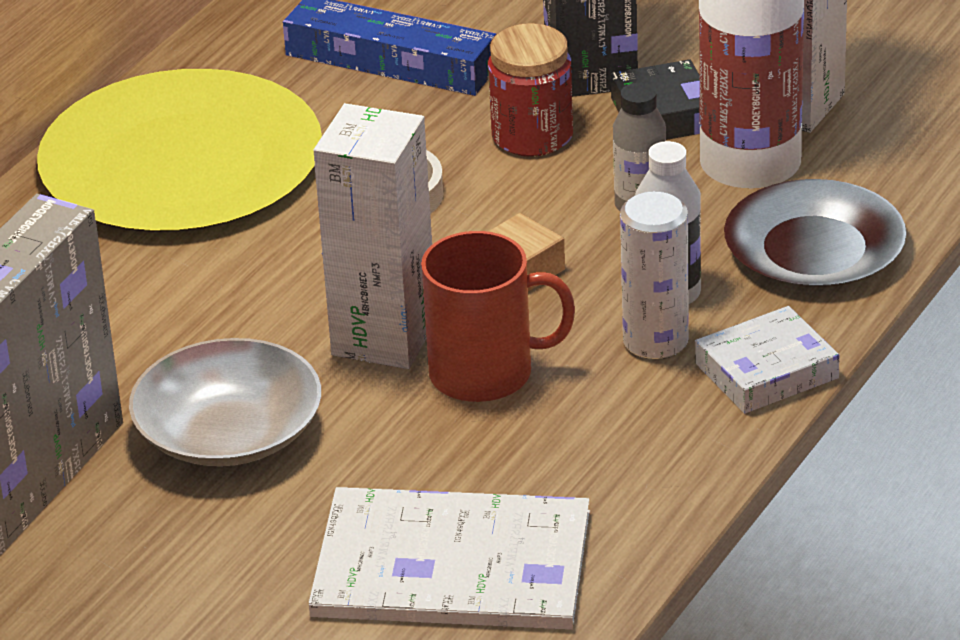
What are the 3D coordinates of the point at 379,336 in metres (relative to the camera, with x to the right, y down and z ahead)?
(-0.081, 0.013, 2.740)

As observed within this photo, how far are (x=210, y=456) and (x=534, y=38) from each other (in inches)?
21.52

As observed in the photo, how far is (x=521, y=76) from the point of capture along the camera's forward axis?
2.932 m

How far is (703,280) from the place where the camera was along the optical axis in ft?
9.285

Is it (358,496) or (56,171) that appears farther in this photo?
(56,171)

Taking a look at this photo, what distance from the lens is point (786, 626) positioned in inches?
136.16

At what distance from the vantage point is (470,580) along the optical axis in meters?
2.525

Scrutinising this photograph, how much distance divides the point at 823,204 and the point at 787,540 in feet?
2.452

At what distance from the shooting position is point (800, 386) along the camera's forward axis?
2.701 m

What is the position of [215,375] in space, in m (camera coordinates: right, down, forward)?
(-0.212, 0.045, 2.735)

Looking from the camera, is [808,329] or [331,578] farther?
[808,329]

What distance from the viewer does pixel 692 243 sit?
2771 mm

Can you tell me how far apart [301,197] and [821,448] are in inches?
36.67

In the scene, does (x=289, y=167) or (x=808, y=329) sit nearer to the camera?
(x=808, y=329)

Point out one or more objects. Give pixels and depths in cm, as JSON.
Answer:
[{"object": "book", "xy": [451, 558], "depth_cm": 254.6}, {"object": "box", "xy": [389, 44], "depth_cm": 307.2}]

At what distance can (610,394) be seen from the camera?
8.906 feet

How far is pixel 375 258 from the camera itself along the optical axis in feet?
8.833

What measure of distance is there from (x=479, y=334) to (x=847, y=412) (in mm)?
1132
